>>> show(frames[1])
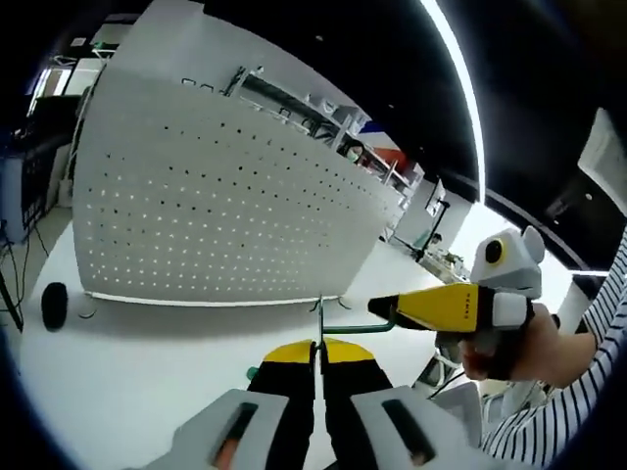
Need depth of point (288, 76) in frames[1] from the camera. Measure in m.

2.19 metres

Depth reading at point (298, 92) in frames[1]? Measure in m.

2.42 metres

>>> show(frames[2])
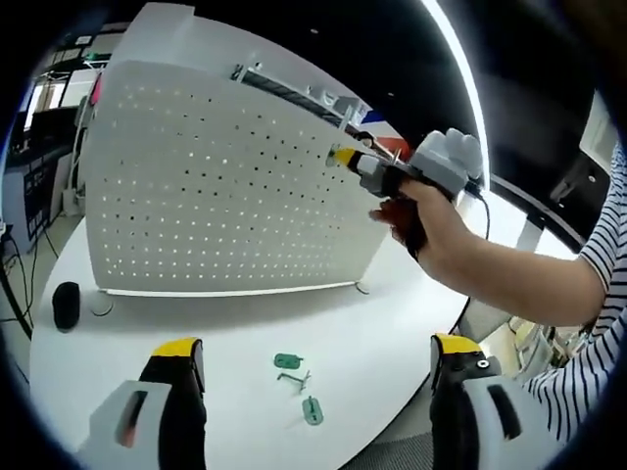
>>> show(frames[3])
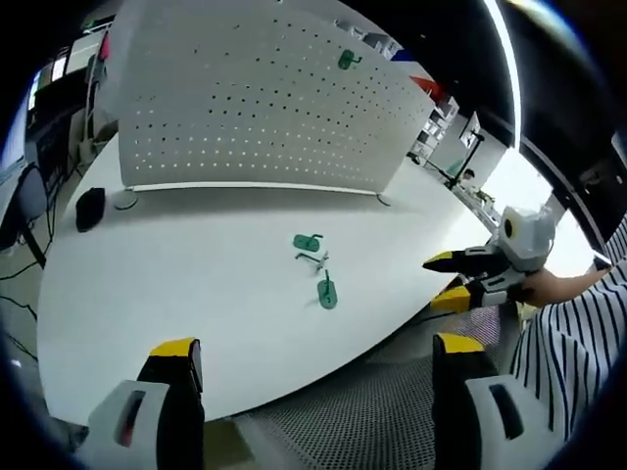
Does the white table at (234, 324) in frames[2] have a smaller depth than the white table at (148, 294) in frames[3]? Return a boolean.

false

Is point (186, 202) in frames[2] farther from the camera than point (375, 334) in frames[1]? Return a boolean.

false

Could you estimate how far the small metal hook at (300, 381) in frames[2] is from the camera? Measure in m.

0.27 metres

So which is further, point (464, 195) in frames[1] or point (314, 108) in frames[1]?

point (464, 195) in frames[1]

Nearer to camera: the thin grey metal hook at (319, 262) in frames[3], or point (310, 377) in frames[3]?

point (310, 377) in frames[3]

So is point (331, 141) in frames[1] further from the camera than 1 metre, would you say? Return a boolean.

true

